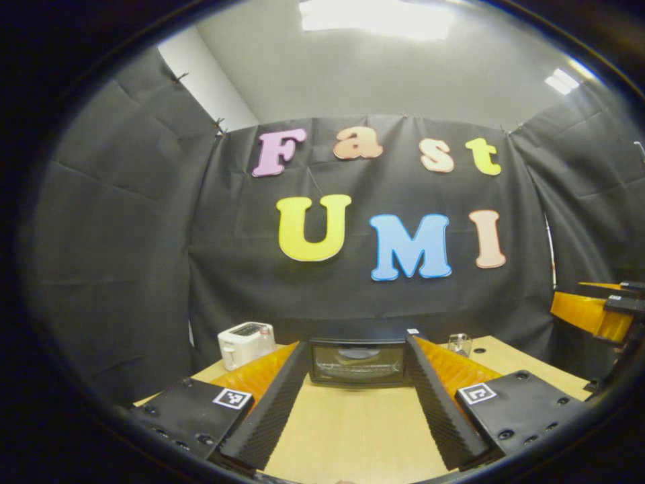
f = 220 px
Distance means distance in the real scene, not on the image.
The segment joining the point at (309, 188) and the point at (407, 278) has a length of 650 millimetres.
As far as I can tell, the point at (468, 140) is 901 millimetres from the camera.
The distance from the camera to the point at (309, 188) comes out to 1006 millimetres.
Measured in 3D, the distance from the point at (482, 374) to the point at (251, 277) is 986 millimetres.
